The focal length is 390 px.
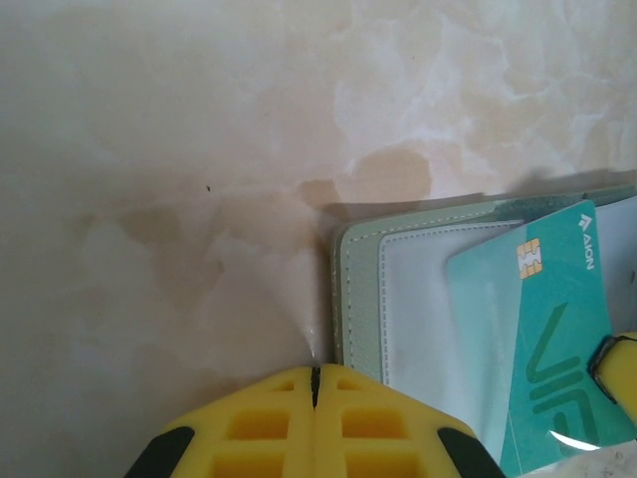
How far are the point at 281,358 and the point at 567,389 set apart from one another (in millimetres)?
102

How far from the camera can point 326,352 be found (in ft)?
0.32

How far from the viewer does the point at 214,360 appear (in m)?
0.08

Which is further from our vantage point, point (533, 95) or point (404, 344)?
point (533, 95)

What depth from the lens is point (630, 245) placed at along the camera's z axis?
0.505ft

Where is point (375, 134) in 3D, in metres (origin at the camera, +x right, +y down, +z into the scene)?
(0.015, -0.026, 0.095)

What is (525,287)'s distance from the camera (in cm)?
11.6

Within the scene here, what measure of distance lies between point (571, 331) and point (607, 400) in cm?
3.3

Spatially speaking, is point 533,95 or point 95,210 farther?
point 533,95

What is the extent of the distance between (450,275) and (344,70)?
60mm

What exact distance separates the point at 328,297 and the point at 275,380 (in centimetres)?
2.4

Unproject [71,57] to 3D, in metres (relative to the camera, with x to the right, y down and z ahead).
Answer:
(-0.039, -0.030, 0.062)

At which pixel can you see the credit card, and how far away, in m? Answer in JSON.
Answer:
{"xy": [557, 329], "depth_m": 0.123}

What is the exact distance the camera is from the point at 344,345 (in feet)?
0.31

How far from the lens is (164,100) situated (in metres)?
0.07

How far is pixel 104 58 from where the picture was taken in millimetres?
65

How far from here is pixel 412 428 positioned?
0.06m

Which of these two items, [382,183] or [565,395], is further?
[565,395]
